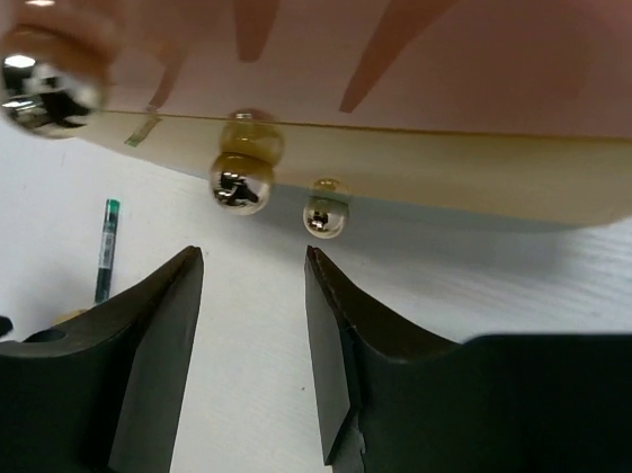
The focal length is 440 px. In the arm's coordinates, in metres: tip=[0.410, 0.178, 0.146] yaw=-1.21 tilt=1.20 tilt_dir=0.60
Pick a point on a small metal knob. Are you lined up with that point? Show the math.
Small metal knob: pixel (240, 179)
Going straight down, the gripper lands at: (375, 285)
Offset right in the image ~ 0.002 m
Offset up in the image ~ 0.025 m
Image right, in the arm's axes = (cos(yaw), sin(yaw)) = (cos(-1.21), sin(-1.21)) = (0.353, -0.936)
Image up, in the arm's axes = (-sin(yaw), cos(yaw)) = (0.936, 0.353)
Move = offset right * image right + offset up * image up = 0.002 * (0.353, -0.936) + 0.025 * (0.936, 0.353) = (0.024, 0.007) m
Goal = tip + move = (0.410, 0.178) + (0.024, 0.007) = (0.434, 0.185) m
Distance to move = sqrt(0.024**2 + 0.007**2) = 0.025 m
Lined up (within 0.02 m)? 0.025 >= 0.02, so no
